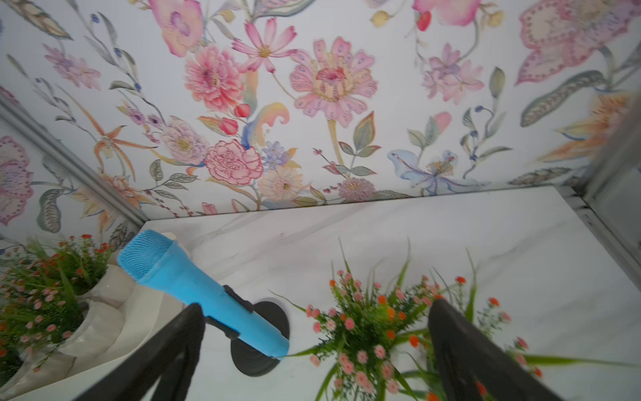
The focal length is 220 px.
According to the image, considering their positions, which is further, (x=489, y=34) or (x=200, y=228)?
(x=200, y=228)

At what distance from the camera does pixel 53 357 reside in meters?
0.441

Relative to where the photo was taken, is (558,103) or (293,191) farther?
(293,191)

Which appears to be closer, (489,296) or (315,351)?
(315,351)

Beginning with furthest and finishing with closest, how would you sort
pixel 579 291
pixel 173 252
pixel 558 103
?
1. pixel 558 103
2. pixel 579 291
3. pixel 173 252

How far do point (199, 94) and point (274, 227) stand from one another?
1.081 ft

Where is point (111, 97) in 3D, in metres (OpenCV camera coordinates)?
(-0.418, -0.181, 0.462)

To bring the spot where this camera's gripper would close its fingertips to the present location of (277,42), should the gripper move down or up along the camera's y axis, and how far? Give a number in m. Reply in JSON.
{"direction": "up", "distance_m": 0.276}

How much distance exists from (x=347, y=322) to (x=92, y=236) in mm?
767

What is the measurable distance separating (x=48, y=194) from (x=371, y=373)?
804 mm

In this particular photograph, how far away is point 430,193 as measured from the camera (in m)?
0.539

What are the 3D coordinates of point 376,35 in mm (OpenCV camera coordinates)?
(97, -222, 341)

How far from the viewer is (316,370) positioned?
0.369m

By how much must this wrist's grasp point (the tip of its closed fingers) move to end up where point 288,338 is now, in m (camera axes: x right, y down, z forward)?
(-0.045, 0.192, 0.305)

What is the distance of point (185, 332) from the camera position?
87 mm

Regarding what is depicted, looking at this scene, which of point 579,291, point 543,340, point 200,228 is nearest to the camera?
point 543,340

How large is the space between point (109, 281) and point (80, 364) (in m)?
0.157

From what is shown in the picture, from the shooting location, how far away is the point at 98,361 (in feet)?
1.533

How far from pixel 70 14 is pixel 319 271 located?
60.6cm

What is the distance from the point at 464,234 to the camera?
0.453 meters

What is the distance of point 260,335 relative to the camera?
28.4 cm

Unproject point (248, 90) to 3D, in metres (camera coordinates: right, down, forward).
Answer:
(-0.121, -0.179, 0.421)

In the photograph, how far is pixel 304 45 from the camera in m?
0.361

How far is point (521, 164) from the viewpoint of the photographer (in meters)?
0.459

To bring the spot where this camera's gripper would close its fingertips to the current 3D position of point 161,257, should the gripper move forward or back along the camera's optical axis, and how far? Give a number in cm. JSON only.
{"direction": "forward", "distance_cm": 12.8}

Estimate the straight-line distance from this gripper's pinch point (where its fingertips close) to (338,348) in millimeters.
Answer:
193

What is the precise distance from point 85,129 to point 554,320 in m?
0.968
